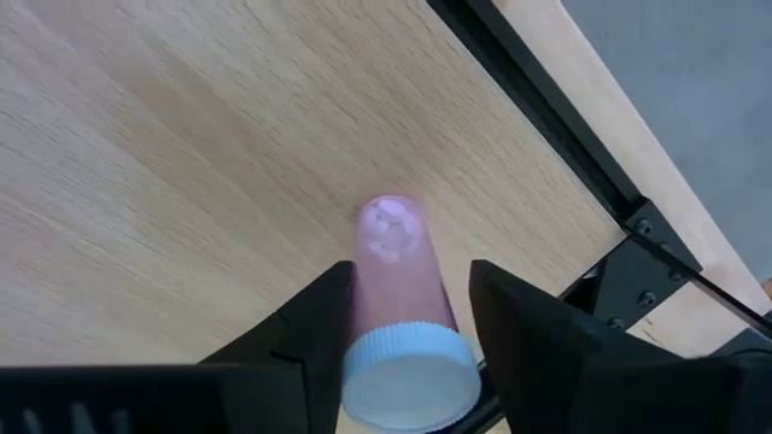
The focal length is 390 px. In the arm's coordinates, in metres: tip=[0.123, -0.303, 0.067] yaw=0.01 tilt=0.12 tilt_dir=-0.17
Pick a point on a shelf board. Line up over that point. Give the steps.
Shelf board: at (181, 157)
Going straight down, the gripper lands at: (421, 282)
Offset right in the image ≈ -0.067 m
Offset up in the image ≈ 0.031 m
Image right, in the arm's axes = (cos(yaw), sin(yaw)) = (cos(0.01), sin(0.01)) = (1.000, 0.010)
Image up, in the arm's axes = (-sin(yaw), cos(yaw)) = (-0.010, 1.000)
Move = offset right * image right + offset up * image up = -0.067 * (1.000, 0.010) + 0.031 * (-0.010, 1.000) = (-0.067, 0.030) m
Goal = tip + move = (0.123, -0.303) + (-0.067, 0.030) = (0.056, -0.273) m
Length of the move = sqrt((-0.067)^2 + 0.030^2) = 0.073 m
Lined up to begin with (within 0.02 m)? 0.073 >= 0.02, so no
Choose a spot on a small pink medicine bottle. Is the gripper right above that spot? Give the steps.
Small pink medicine bottle: at (398, 271)
Going straight down, the gripper lands at: (421, 282)
Offset right in the image ≈ -0.008 m
Offset up in the image ≈ 0.008 m
Image right, in the arm's axes = (cos(yaw), sin(yaw)) = (cos(0.01), sin(0.01)) = (1.000, 0.010)
Image up, in the arm's axes = (-sin(yaw), cos(yaw)) = (-0.010, 1.000)
Move = offset right * image right + offset up * image up = -0.008 * (1.000, 0.010) + 0.008 * (-0.010, 1.000) = (-0.008, 0.008) m
Goal = tip + move = (0.123, -0.303) + (-0.008, 0.008) = (0.115, -0.295) m
Length of the move = sqrt((-0.008)^2 + 0.008^2) = 0.011 m
Lined up (within 0.02 m)? 0.011 < 0.02, so yes
